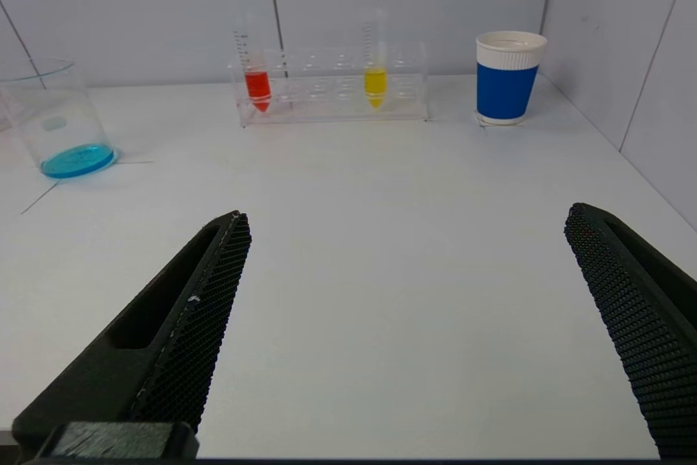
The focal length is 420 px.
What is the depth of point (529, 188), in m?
0.40
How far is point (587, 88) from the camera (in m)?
0.51
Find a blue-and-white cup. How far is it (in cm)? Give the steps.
Pixel: (508, 49)
Edge pixels: (512, 31), (512, 124)
Size in pixels = 124 - 31 = 93 px
Physical size ≈ 10.8 cm
Distance = focal length * physical size / size in pixels = 420 * 10.8 / 93 = 48.8 cm
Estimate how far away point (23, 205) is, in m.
0.41
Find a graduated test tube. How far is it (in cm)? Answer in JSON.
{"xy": [256, 66], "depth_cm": 51.8}
